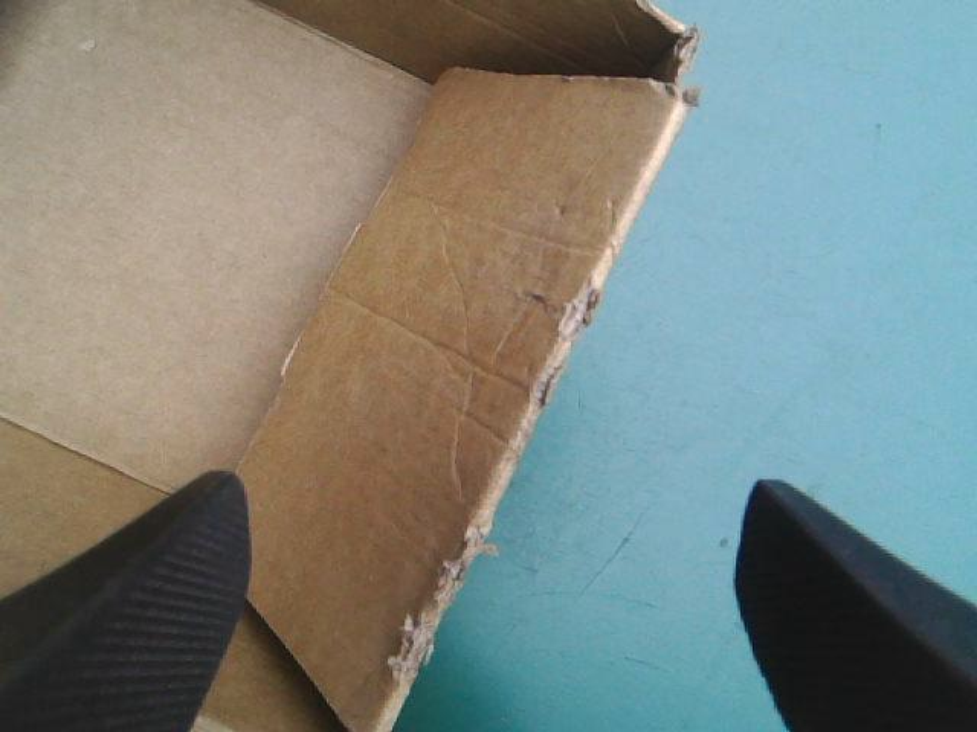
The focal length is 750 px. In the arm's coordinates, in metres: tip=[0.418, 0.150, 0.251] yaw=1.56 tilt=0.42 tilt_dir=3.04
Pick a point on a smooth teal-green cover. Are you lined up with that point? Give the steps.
Smooth teal-green cover: at (782, 331)
Going straight down, the gripper lands at: (485, 493)
Error right in the image ≈ 0.123 m
Error up in the image ≈ 0.044 m
Image right, in the arm's axes = (cos(yaw), sin(yaw)) = (cos(1.56), sin(1.56)) = (0.011, 1.000)
Image up, in the arm's axes = (-sin(yaw), cos(yaw)) = (-1.000, 0.011)
Move = error right × image right + error up × image up = 0.123 × (0.011, 1.000) + 0.044 × (-1.000, 0.011) = (-0.043, 0.123) m
Goal = tip + move = (0.418, 0.150) + (-0.043, 0.123) = (0.375, 0.273) m
Length of the move = √((-0.043)² + 0.123²) = 0.130 m
Lined up (within 0.02 m)? 0.130 ≥ 0.02, so no
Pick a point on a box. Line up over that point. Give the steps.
Box: at (313, 232)
Going straight down, the gripper lands at: (485, 493)
Error right in the image ≈ -0.061 m
Error up in the image ≈ 0.076 m
Image right, in the arm's axes = (cos(yaw), sin(yaw)) = (cos(1.56), sin(1.56)) = (0.011, 1.000)
Image up, in the arm's axes = (-sin(yaw), cos(yaw)) = (-1.000, 0.011)
Move = error right × image right + error up × image up = -0.061 × (0.011, 1.000) + 0.076 × (-1.000, 0.011) = (-0.077, -0.060) m
Goal = tip + move = (0.418, 0.150) + (-0.077, -0.060) = (0.341, 0.090) m
Length of the move = √((-0.077)² + (-0.060)²) = 0.098 m
Lined up before moving (within 0.02 m)? 0.098 ≥ 0.02, so no
